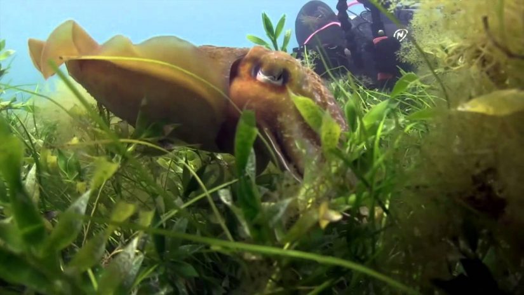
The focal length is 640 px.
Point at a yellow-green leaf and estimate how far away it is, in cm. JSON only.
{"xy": [329, 133], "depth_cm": 62.2}
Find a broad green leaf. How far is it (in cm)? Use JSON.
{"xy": [247, 171], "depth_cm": 61.2}
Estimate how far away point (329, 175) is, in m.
0.625
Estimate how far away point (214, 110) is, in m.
0.815
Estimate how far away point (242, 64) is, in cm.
84.9
